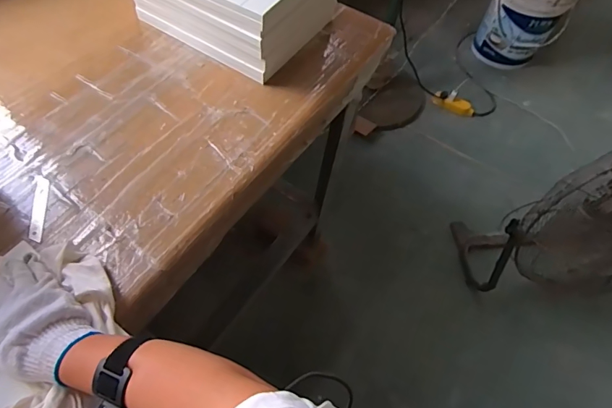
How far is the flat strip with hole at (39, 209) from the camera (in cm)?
55.2
